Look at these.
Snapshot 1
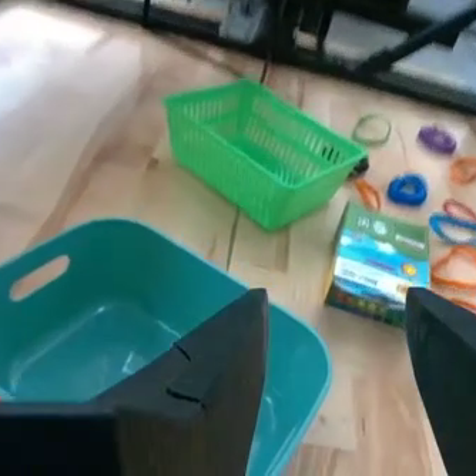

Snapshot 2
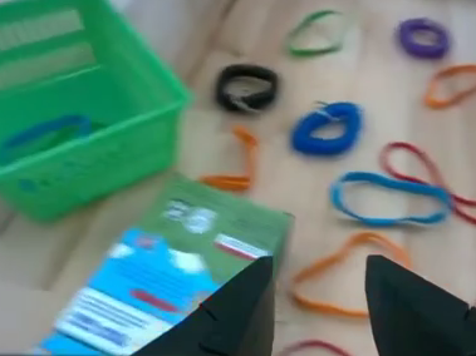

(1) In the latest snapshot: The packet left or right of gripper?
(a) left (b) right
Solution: a
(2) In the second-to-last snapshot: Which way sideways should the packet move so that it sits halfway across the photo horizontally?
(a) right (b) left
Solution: b
